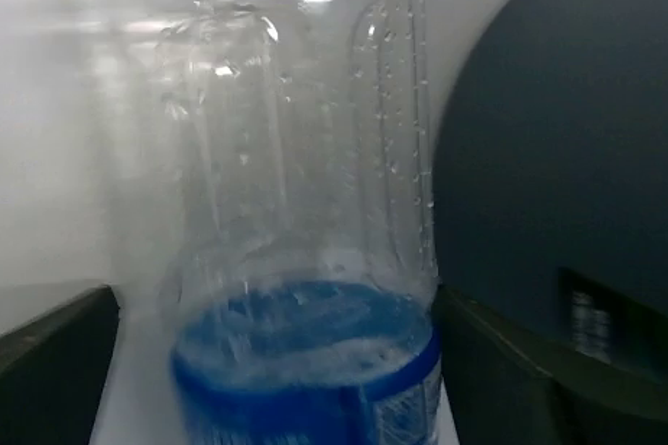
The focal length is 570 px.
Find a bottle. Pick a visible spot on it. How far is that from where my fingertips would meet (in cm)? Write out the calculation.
Where the fingertips would meet: pixel (271, 301), depth ≈ 14.9 cm
Bottle: pixel (260, 5), depth ≈ 15.0 cm
Ahead = object depth − fingertip depth = 15.0 − 14.9 = 0.1 cm
Right of the fingertips ≈ -0.3 cm
Down from the fingertips ≈ -7.8 cm
Total distance = √(ahead² + right² + down²) = √(0.1² + (-0.3)² + (-7.8)²) = 7.8 cm
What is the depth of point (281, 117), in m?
0.160
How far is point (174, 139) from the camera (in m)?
0.149
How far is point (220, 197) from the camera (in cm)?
15.8
